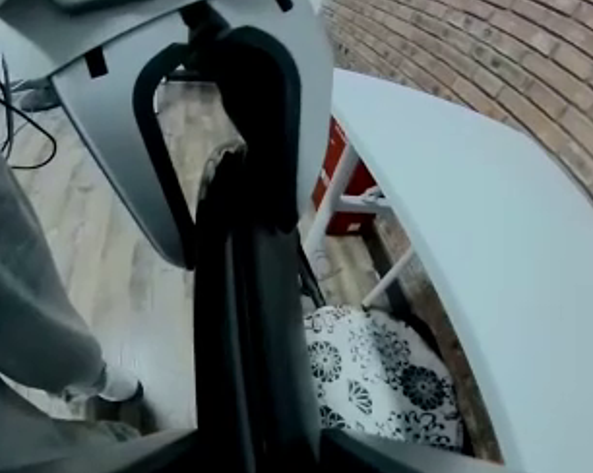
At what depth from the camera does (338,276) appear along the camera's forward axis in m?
1.178

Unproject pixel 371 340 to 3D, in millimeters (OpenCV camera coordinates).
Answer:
(151, 202, 549)

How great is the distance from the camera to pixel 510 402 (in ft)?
0.468

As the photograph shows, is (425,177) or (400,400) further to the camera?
(400,400)

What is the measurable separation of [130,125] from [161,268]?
1000 millimetres

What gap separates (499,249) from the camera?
0.807ft

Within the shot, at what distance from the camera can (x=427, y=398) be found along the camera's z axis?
19.33 inches

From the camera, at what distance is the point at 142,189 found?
0.110m

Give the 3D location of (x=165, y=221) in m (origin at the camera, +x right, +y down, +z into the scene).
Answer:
(-0.057, -0.008, 0.121)

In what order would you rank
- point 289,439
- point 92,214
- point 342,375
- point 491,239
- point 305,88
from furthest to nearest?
1. point 92,214
2. point 342,375
3. point 491,239
4. point 305,88
5. point 289,439

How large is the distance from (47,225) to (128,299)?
53.6 cm

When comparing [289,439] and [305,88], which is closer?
[289,439]

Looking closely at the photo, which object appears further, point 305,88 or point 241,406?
point 305,88

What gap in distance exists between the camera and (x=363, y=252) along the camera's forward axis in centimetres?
130.2

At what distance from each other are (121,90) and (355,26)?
67.19 inches

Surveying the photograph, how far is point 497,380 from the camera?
0.150m

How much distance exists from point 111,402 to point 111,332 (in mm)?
226

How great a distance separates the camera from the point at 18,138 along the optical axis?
4.163 ft

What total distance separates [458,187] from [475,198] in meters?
0.023

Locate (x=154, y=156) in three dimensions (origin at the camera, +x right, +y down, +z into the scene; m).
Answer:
(-0.057, -0.034, 0.110)

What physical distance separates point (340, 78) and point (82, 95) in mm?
415

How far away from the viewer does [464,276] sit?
204 millimetres

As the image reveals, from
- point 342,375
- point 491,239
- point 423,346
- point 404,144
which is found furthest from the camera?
point 423,346
